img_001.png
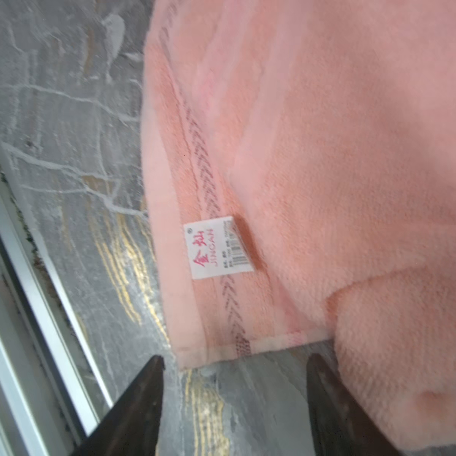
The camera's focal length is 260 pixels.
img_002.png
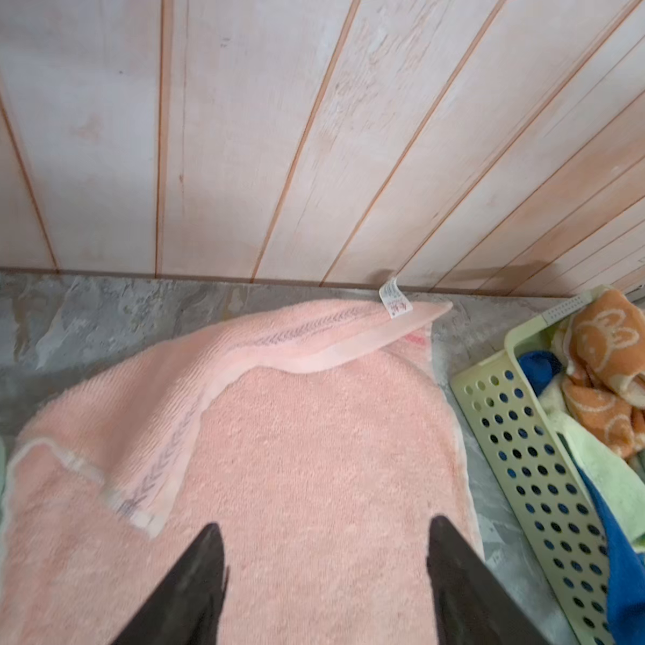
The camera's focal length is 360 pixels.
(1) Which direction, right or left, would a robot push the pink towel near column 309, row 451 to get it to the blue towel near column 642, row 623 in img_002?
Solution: Right
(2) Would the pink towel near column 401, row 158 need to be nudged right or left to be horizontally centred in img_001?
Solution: Left
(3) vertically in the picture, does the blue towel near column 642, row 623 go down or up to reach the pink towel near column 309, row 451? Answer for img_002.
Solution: Up
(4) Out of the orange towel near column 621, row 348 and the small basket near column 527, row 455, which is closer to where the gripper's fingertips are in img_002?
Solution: The small basket
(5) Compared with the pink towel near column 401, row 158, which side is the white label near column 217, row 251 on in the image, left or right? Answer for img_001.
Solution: Left
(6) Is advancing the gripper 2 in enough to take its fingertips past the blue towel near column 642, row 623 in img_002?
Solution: Nope
